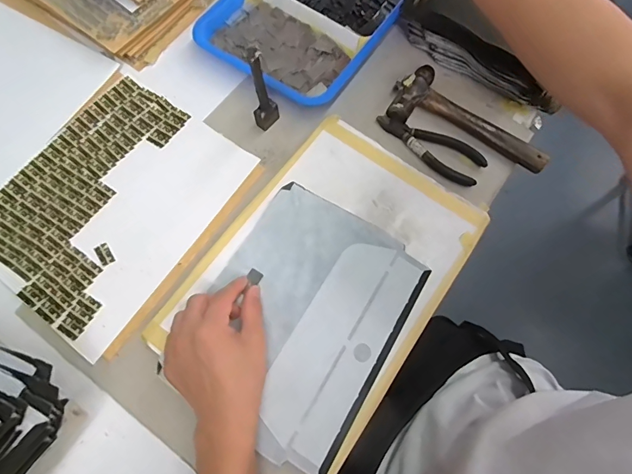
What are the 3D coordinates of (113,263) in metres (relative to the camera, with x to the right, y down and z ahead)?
(-0.228, 0.028, 0.457)

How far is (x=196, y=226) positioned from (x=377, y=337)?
247 mm

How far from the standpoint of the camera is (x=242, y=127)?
19.70 inches

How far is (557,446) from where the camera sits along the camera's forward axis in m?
0.306

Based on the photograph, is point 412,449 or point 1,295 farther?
point 412,449

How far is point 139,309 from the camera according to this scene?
0.433 m

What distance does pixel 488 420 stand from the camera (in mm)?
474

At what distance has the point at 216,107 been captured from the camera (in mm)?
508

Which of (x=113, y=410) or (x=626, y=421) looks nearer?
(x=626, y=421)

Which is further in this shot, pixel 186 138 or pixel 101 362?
pixel 186 138

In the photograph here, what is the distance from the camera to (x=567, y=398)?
0.465 metres

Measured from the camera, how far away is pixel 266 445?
15.22 inches

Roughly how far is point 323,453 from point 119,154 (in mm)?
413

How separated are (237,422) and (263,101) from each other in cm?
34.0

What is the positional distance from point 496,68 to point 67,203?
0.546 metres

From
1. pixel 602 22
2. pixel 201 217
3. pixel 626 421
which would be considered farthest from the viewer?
pixel 201 217

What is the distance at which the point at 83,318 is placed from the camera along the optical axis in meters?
0.434

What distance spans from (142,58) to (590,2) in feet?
1.722

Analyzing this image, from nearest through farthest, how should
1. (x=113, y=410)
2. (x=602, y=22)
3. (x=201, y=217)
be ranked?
(x=602, y=22) → (x=113, y=410) → (x=201, y=217)

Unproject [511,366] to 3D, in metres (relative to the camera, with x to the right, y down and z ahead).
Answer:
(0.268, 0.175, 0.529)

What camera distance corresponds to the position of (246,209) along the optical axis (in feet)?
1.578

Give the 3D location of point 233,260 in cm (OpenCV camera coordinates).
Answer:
(-9.1, 2.5, 44.3)

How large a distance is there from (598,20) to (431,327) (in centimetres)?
49.1
